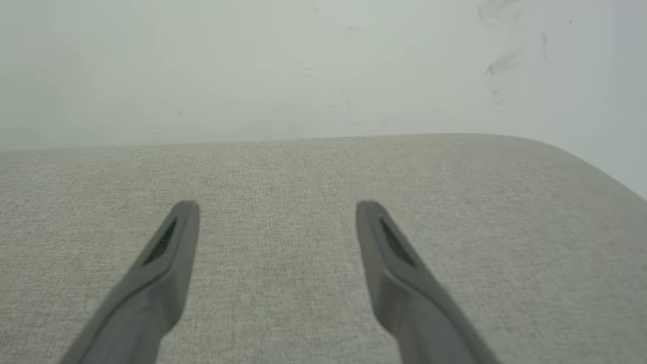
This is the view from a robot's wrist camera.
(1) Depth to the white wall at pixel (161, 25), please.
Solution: Approximately 18.3 in
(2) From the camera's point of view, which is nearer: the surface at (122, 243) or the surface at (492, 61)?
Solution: The surface at (122, 243)
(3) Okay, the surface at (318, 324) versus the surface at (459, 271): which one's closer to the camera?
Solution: The surface at (318, 324)
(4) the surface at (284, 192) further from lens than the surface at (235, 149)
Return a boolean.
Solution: False
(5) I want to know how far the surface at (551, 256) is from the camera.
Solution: Approximately 9.9 in
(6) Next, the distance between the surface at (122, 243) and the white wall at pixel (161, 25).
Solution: Approximately 13.7 in
